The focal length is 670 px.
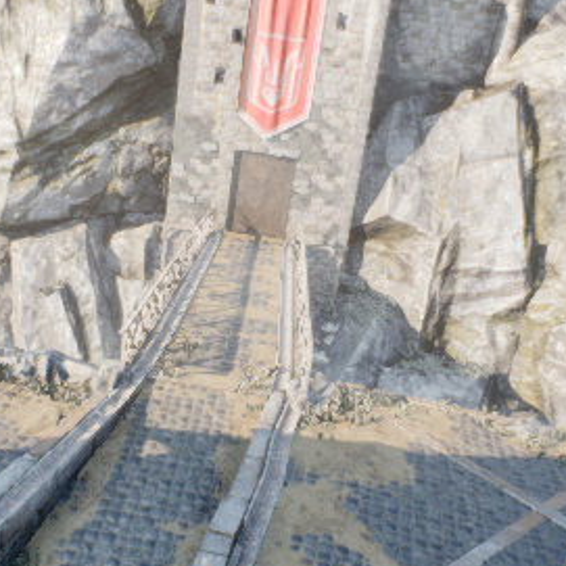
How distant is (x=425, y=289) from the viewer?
103 feet

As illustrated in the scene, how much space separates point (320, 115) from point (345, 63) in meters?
2.54

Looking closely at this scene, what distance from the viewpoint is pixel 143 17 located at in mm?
32358

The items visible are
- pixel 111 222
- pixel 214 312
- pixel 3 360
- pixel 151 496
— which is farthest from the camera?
pixel 111 222

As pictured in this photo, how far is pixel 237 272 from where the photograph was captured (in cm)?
2581

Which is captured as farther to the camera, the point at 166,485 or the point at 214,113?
the point at 214,113

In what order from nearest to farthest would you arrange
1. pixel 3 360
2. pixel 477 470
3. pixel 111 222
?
pixel 477 470 < pixel 3 360 < pixel 111 222

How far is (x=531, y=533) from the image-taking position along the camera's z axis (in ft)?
39.6

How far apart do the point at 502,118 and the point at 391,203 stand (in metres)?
6.26

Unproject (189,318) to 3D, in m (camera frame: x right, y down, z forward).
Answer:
(-2.87, 1.07, 19.91)

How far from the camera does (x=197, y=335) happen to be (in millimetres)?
18664

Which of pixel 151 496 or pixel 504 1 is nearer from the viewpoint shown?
pixel 151 496

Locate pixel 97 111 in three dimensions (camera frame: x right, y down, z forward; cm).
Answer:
(-908, -829, 3205)

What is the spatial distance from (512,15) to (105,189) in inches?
840

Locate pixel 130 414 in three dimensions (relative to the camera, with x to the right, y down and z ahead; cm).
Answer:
(-335, 287, 1433)

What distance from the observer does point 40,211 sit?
3238 centimetres

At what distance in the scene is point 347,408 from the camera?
15841 mm

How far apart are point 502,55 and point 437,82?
314 centimetres

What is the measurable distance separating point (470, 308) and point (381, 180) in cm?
759

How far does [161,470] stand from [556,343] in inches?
780

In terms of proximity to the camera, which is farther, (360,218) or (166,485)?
(360,218)

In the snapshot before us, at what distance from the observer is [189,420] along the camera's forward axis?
14.4 meters

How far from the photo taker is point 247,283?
80.7 ft
